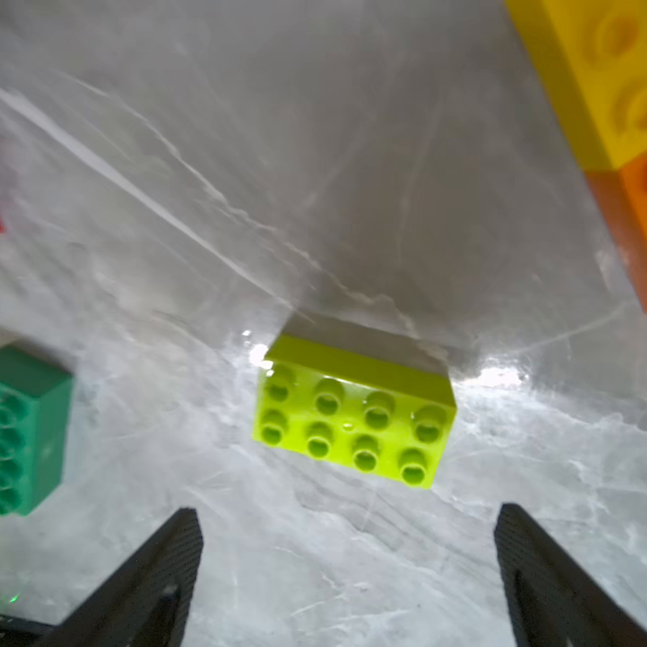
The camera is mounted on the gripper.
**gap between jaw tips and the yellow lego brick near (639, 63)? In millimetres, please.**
122 mm.

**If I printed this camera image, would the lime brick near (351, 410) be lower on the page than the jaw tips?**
No.

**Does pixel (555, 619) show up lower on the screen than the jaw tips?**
Yes.

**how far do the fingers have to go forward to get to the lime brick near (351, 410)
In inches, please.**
1 in.

